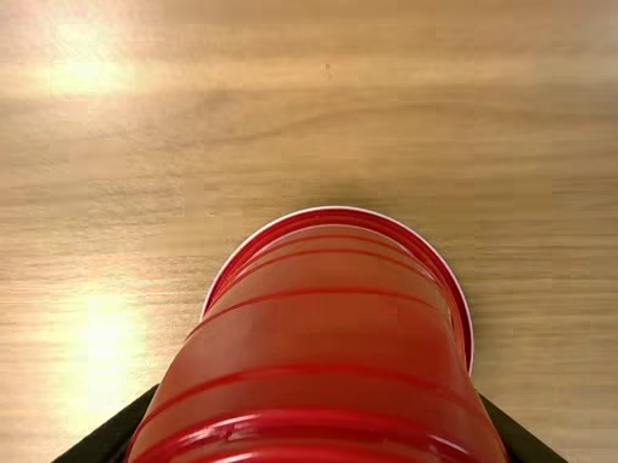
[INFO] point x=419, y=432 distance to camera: 6.6 centimeters
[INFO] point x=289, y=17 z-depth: 17.7 centimeters
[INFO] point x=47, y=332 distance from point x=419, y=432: 16.9 centimeters
